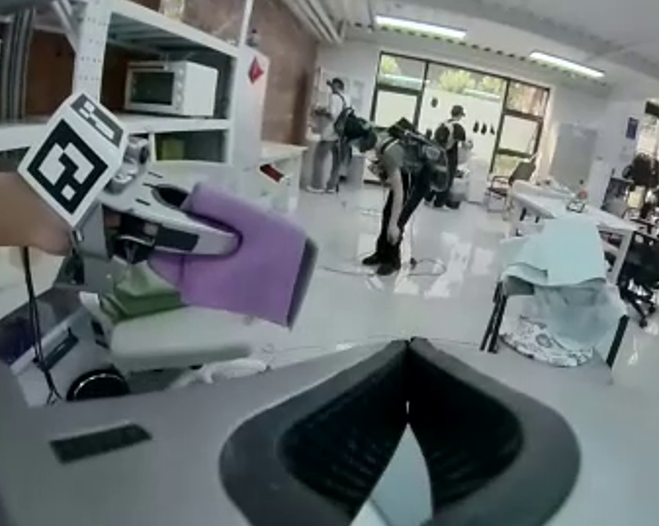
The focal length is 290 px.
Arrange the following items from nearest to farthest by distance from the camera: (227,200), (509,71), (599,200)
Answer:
(227,200), (509,71), (599,200)

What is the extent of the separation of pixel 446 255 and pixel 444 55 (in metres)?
3.12

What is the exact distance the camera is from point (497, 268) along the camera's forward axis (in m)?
2.48

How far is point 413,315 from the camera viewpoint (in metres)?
1.86

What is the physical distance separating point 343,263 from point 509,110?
362.0cm

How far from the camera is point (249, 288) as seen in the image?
0.31 m

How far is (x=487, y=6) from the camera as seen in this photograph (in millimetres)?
2244

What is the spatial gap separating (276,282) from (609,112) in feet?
19.09

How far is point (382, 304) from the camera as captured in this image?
1.97m

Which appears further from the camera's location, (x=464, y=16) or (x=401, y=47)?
(x=401, y=47)

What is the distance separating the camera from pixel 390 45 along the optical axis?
358.7 cm

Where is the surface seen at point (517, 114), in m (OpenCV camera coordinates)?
(2.835, -2.245, 3.509)

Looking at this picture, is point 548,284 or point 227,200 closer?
point 227,200

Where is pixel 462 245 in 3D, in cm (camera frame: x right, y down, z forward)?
(141.7, -15.3, 296.7)

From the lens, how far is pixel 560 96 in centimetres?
320.5

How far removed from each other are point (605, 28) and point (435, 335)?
391.9 centimetres

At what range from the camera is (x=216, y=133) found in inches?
66.04

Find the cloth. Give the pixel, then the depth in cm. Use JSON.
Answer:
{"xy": [263, 264], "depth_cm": 30.2}
